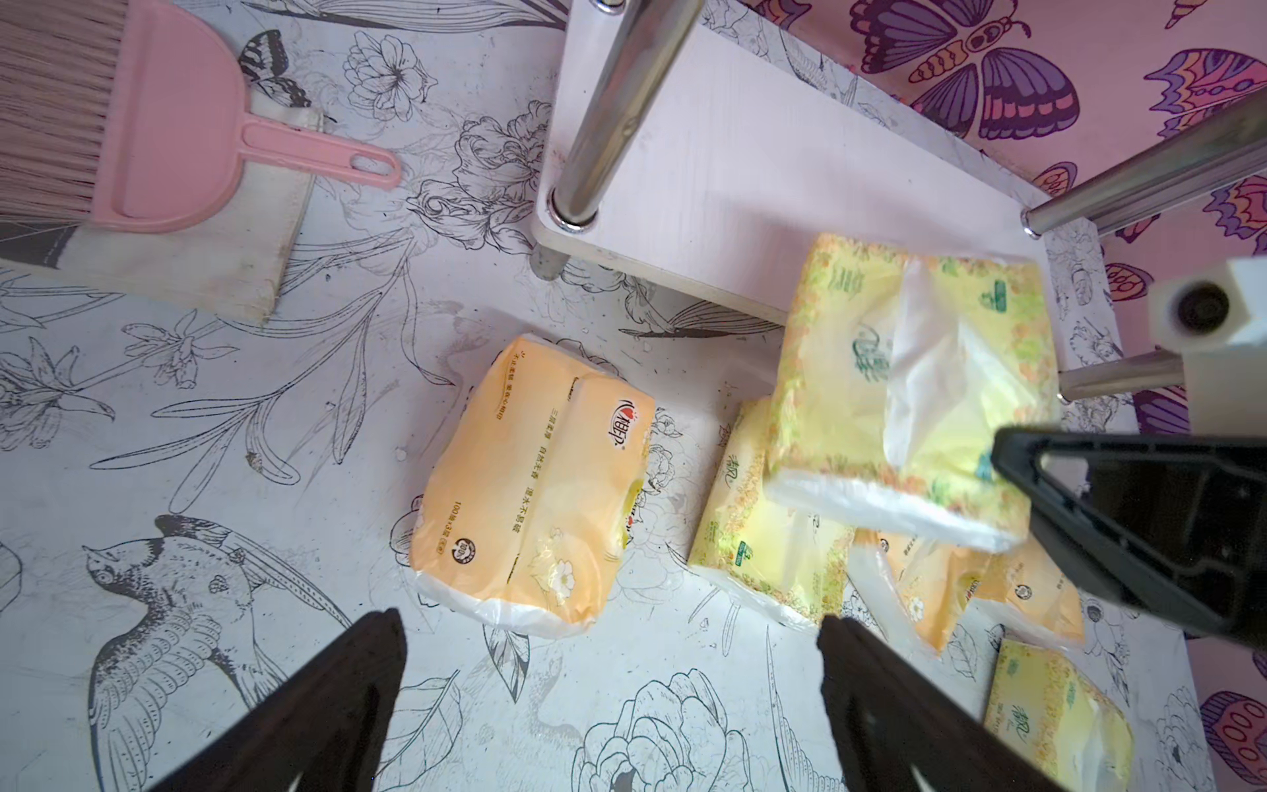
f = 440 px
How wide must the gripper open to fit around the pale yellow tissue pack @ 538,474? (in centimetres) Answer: 10.1 centimeters
